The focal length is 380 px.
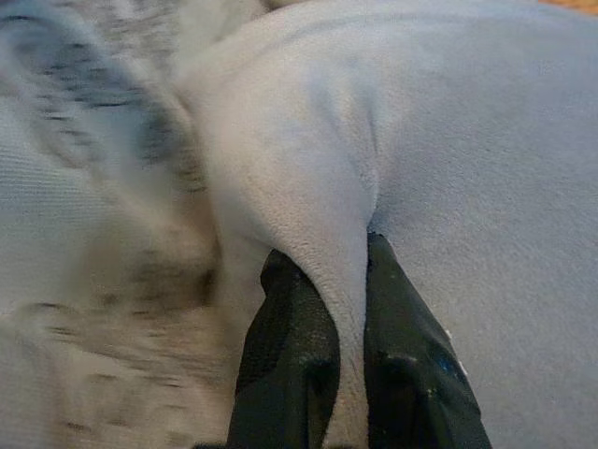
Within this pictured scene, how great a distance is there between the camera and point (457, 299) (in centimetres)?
8.5

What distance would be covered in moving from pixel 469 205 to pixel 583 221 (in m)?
0.027

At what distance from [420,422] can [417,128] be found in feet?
0.233

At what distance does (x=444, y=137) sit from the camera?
0.330ft

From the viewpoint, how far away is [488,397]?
2.91 inches

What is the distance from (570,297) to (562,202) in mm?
24

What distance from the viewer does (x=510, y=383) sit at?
75 mm

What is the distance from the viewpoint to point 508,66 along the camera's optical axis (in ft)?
0.356

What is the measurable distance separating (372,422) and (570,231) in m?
0.066

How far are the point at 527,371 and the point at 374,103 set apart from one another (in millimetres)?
70

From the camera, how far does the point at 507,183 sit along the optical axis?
9.5cm

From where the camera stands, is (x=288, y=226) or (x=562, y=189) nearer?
(x=288, y=226)

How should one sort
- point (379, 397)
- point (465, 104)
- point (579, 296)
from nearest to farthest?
1. point (379, 397)
2. point (579, 296)
3. point (465, 104)

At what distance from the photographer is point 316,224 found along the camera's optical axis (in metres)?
0.070

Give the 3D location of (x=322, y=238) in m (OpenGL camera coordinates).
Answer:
(0.004, -0.002, -0.069)

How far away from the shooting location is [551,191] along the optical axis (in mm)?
94

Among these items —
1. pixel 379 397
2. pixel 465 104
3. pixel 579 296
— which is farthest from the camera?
pixel 465 104

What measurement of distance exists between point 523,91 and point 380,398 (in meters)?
0.093

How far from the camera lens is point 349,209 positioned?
0.248 ft

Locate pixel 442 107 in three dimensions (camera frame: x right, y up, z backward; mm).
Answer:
(39, 33, -104)

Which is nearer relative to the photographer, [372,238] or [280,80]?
[372,238]

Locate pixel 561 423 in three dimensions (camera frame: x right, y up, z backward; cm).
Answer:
(5.0, -3.7, -7.3)
